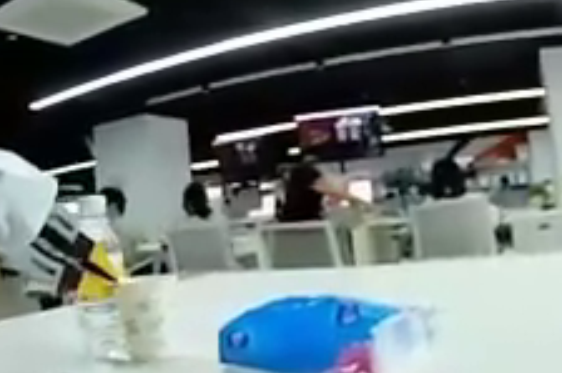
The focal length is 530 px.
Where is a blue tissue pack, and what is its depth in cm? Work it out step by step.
Location: (317, 346)
Opposite edges: (216, 343), (416, 357)
Size in pixels = √((416 - 216)² + (357 - 343)²) = 200 px
Actual size ≈ 15.4 cm
Depth = focal length · actual size / size in pixels = 530 · 15.4 / 200 = 40.8 cm
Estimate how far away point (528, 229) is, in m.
3.442
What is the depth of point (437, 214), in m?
3.555
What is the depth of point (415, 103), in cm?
557.9
